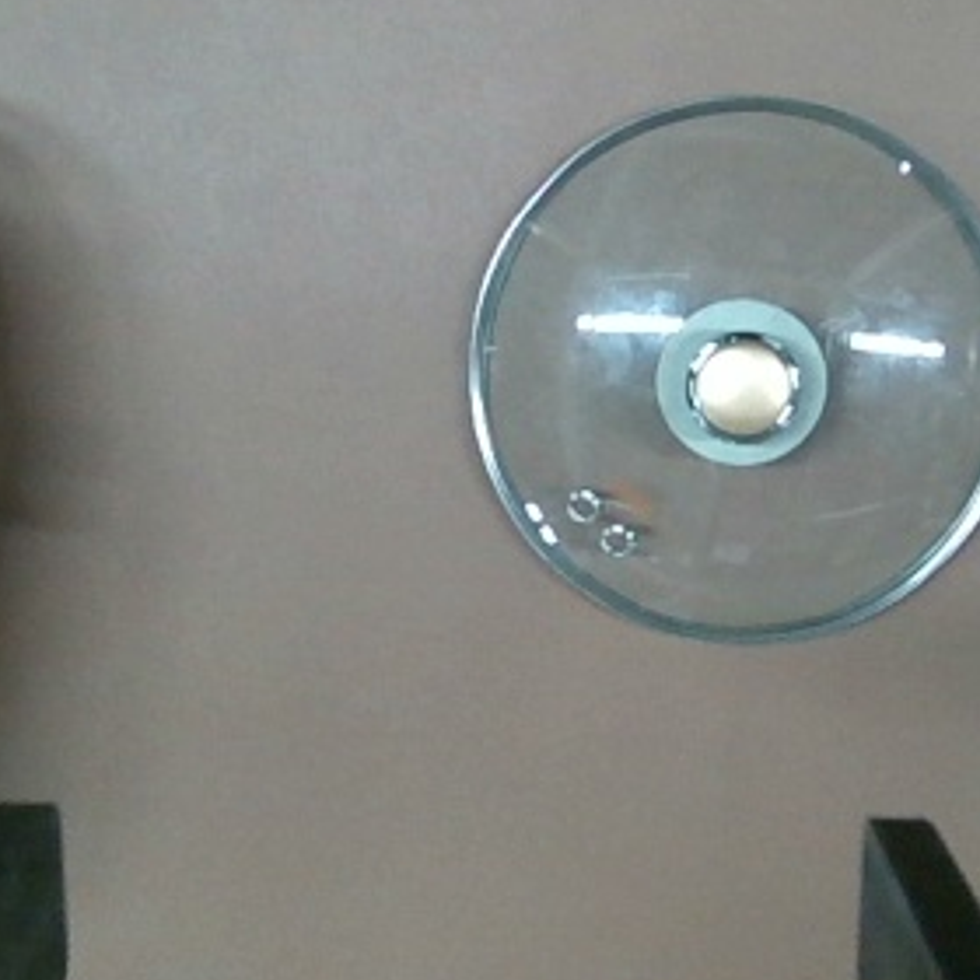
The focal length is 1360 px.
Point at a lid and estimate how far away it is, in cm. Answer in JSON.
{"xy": [743, 348], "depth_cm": 54.3}
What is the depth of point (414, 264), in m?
0.615
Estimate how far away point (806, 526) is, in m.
0.604
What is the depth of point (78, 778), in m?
0.651
